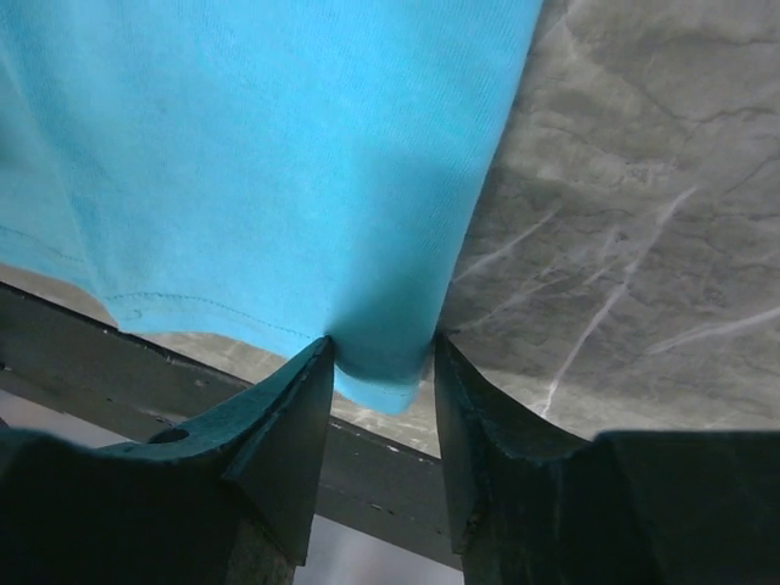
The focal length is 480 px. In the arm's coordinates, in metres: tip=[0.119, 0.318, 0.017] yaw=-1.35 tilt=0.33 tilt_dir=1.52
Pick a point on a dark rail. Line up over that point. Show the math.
Dark rail: pixel (98, 354)
Spot straight below the gripper: (382, 349)
Offset right in the image ≈ -0.147 m
Offset up in the image ≈ -0.062 m
Image right, in the arm's axes = (cos(yaw), sin(yaw)) = (cos(-1.35), sin(-1.35)) = (0.219, -0.976)
Image up, in the arm's axes = (-sin(yaw), cos(yaw)) = (0.976, 0.219)
Move = offset right × image right + offset up × image up = -0.147 × (0.219, -0.976) + (-0.062) × (0.976, 0.219) = (-0.093, 0.130) m
Goal = tip + move = (0.119, 0.318) + (-0.093, 0.130) = (0.026, 0.448) m
Length of the move = √((-0.093)² + 0.130²) = 0.160 m
Lined up already (within 0.02 m)? 0.160 ≥ 0.02, so no
